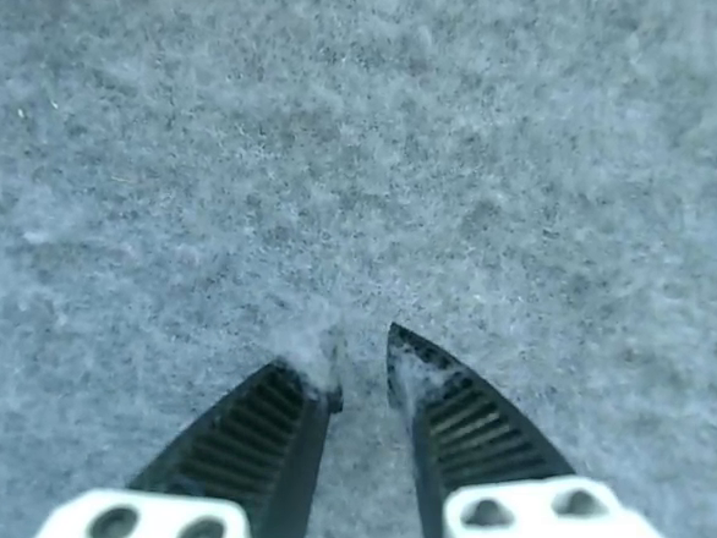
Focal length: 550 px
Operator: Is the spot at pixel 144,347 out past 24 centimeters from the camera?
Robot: no
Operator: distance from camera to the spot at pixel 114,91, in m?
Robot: The camera is 0.136 meters from the spot at pixel 114,91.
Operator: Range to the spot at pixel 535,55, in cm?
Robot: Its depth is about 13.4 centimeters.
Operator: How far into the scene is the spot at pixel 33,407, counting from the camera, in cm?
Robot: Estimated at 13.4 centimeters.
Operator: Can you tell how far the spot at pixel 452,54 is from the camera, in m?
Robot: Its depth is about 0.134 meters.
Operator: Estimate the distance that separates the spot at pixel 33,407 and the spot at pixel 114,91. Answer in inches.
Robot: Straight line: 3.1 inches.
